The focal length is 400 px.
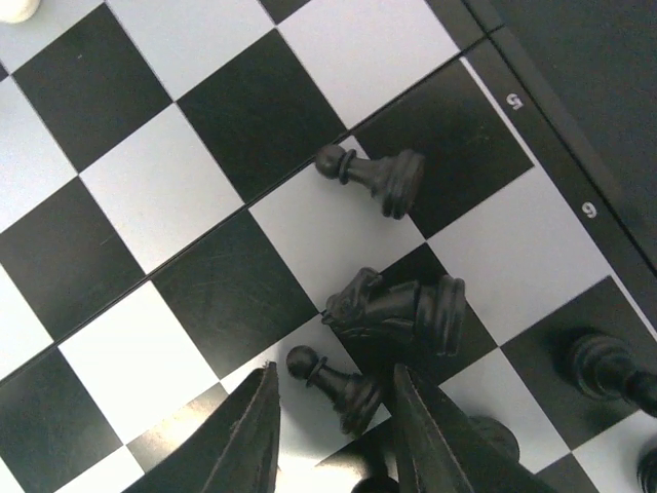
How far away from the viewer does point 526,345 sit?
9.7cm

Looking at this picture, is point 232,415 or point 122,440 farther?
point 122,440

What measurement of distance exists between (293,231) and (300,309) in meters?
0.020

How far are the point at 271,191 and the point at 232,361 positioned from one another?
0.044 m

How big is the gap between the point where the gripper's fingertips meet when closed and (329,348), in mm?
9

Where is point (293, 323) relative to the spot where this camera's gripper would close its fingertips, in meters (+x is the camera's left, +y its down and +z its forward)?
(0.011, -0.014, 0.005)

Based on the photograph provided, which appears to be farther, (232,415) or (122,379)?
(122,379)

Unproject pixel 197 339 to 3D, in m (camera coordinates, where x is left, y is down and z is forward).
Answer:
(0.032, 0.023, 0.103)

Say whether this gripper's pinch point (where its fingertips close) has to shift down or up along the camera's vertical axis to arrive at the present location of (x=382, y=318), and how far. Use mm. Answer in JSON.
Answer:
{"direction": "up", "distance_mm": 17}

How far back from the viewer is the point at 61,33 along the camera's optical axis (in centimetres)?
10.2

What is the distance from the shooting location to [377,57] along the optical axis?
0.097 metres

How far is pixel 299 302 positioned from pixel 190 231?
33 mm

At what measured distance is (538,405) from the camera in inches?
3.85

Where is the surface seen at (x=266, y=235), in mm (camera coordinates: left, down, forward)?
(14, -3, 100)

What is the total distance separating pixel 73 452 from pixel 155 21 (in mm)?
115

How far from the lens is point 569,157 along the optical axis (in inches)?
3.76

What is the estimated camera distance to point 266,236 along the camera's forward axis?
100 millimetres

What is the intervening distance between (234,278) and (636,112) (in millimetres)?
117

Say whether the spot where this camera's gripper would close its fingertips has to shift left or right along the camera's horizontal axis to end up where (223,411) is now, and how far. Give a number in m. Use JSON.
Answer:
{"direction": "left", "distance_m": 0.020}

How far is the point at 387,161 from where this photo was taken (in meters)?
0.090

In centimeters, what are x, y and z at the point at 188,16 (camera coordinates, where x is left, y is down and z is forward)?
(3.4, -5.8, 10.0)

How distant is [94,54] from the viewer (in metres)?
0.101

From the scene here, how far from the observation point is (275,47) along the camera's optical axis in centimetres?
9.9

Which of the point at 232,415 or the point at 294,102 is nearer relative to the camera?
the point at 232,415

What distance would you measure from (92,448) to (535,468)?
114 mm
